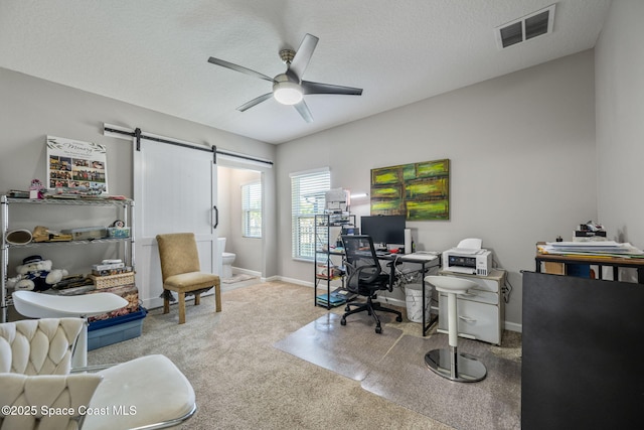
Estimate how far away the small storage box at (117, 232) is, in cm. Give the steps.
Edges: (107, 233), (130, 232)
Real span ≈ 25.7 cm
Span in pixels = sqrt((130 - 107)^2 + (233 - 232)^2) = 23 px
Focal length ≈ 260 px
Depth = focal length * real span / span in pixels = 260 * 25.7 / 23 = 290.5 cm
